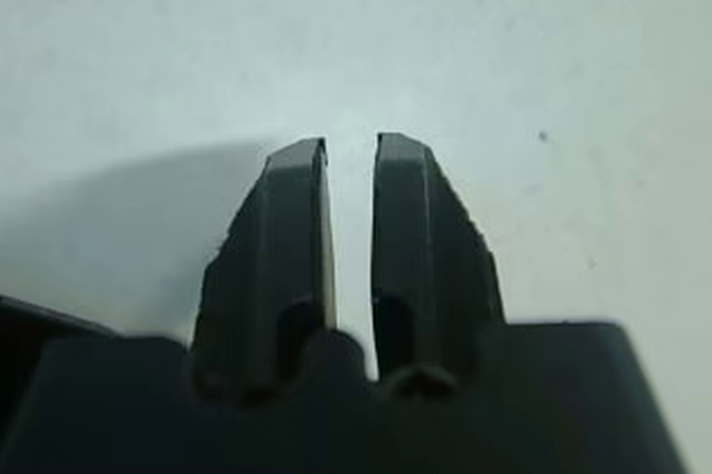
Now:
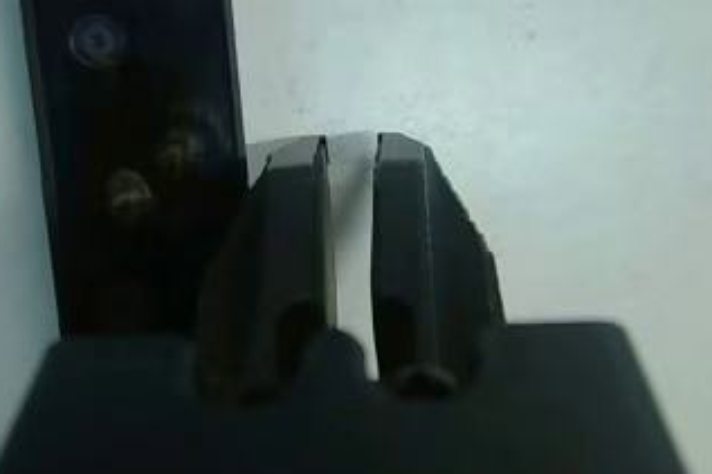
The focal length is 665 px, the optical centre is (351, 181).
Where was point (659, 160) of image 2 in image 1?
hidden
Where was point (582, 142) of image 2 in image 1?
hidden
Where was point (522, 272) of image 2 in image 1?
out of view
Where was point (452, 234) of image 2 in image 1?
on the gripper
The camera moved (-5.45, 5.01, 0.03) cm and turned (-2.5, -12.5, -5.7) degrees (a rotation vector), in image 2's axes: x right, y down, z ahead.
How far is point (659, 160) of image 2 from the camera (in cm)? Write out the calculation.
Same point in image 1: hidden, so can't triangulate
Estimated depth ≈ 13.7 cm
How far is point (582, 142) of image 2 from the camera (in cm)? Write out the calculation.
Same point in image 1: hidden, so can't triangulate
Estimated depth ≈ 13.1 cm
